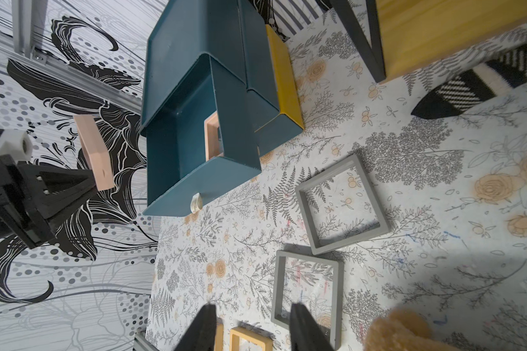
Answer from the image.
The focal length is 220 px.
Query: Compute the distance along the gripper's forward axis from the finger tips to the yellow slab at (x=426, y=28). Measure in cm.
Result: 28.3
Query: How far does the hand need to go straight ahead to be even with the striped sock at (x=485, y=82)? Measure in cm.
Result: 18.5
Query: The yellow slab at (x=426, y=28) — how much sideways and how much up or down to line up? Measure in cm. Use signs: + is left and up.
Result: -22.6, 14.2
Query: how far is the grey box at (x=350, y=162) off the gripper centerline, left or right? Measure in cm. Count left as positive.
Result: -14.1
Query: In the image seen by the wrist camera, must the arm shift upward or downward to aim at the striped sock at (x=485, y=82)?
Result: up
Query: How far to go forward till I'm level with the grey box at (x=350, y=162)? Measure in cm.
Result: 24.0
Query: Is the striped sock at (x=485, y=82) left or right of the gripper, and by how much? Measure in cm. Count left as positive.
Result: -23.8
